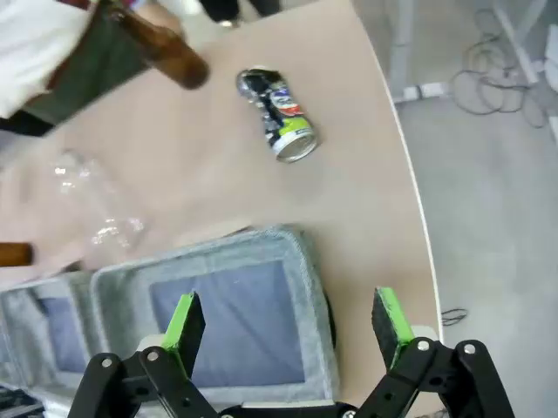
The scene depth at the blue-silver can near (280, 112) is 35.9 cm.
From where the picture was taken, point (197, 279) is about 40.5 cm away.
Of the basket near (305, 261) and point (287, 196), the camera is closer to the basket near (305, 261).
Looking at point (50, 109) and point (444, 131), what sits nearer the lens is point (50, 109).
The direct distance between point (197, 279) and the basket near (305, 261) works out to 18.0 cm.
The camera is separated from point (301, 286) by 36.5 cm.
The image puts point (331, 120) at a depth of 38.4 cm.
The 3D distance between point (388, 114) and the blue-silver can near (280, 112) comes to 13.5 cm.
